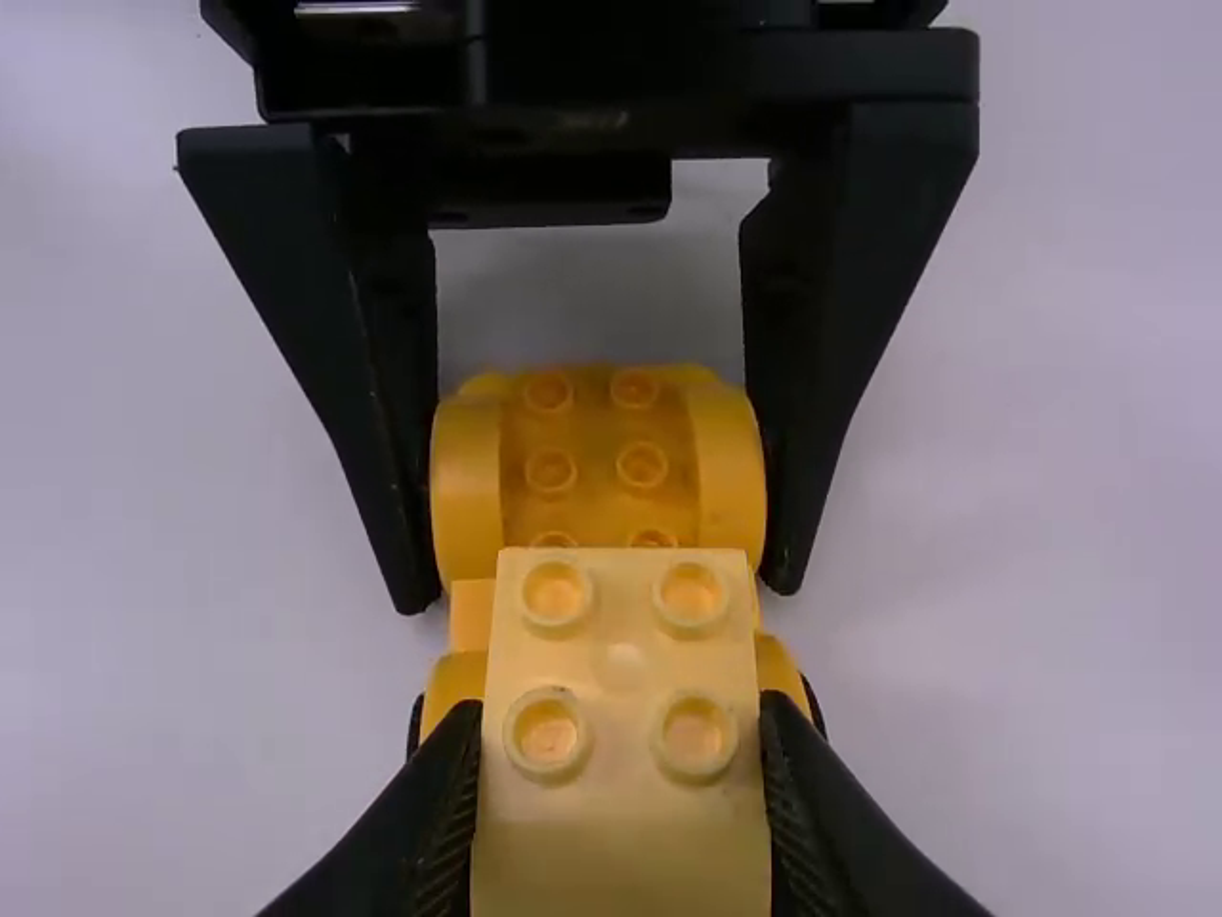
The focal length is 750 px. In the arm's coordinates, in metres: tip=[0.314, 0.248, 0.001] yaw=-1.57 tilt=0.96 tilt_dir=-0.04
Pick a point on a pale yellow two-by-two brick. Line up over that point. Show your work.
Pale yellow two-by-two brick: pixel (623, 650)
Spot straight below the gripper: (618, 741)
Gap right in the image ≈ 0.000 m
Gap up in the image ≈ 0.009 m
Image right, in the arm's axes = (cos(yaw), sin(yaw)) = (cos(-1.57), sin(-1.57)) = (0.001, -1.000)
Image up, in the arm's axes = (-sin(yaw), cos(yaw)) = (1.000, 0.001)
Move = gap right × image right + gap up × image up = 0.000 × (0.001, -1.000) + 0.009 × (1.000, 0.001) = (0.009, 0.000) m
Goal = tip + move = (0.314, 0.248) + (0.009, 0.000) = (0.323, 0.248) m
Length of the move = √(0.009² + 0.000²) = 0.009 m
Lined up to begin with (within 0.02 m)? 0.009 < 0.02, so yes
